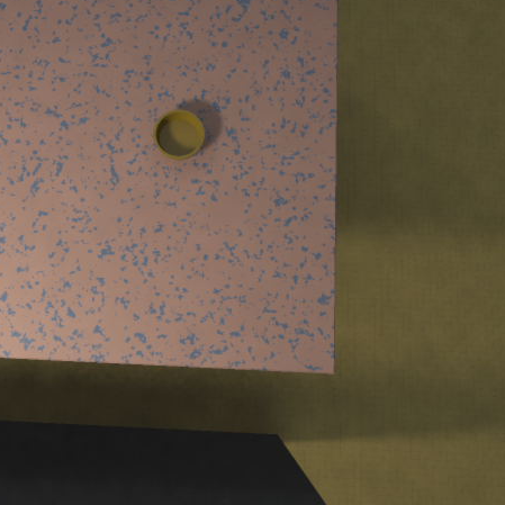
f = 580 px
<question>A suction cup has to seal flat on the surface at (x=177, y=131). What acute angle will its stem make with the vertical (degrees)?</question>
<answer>Around 0°.</answer>
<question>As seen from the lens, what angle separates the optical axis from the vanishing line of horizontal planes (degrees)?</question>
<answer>Around 81°.</answer>
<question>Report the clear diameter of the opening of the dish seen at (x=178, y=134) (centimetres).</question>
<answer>Around 6.5 cm.</answer>
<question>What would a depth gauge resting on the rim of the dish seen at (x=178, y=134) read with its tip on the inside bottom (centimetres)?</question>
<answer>Around 1.8 cm.</answer>
